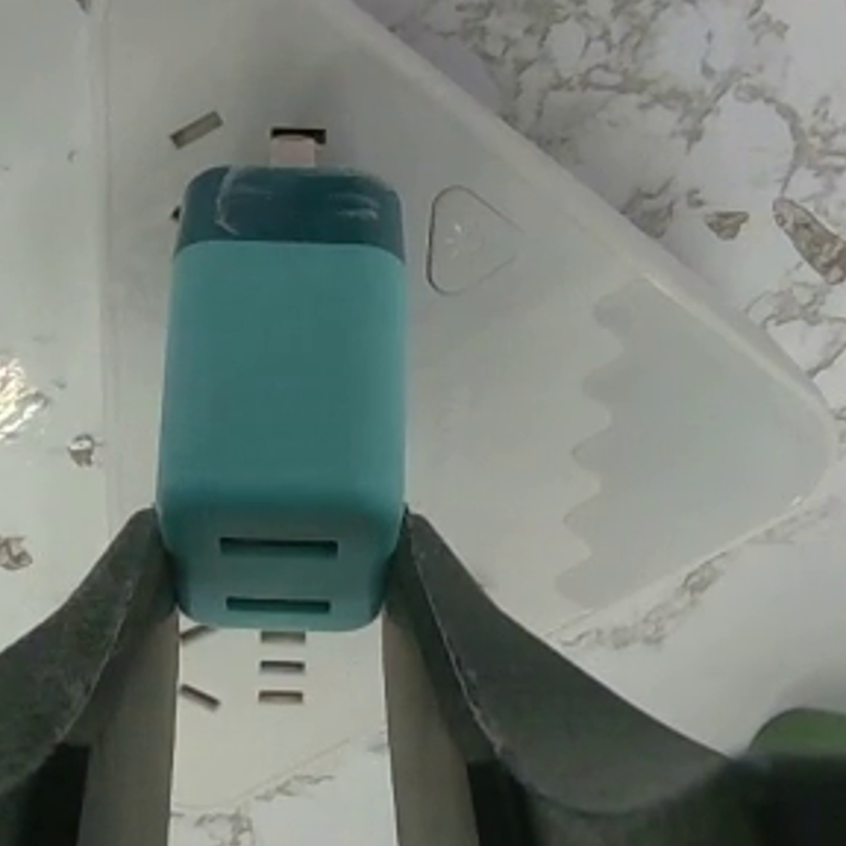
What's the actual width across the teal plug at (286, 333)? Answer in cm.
3

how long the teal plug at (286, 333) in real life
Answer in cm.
6

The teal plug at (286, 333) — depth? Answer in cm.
15

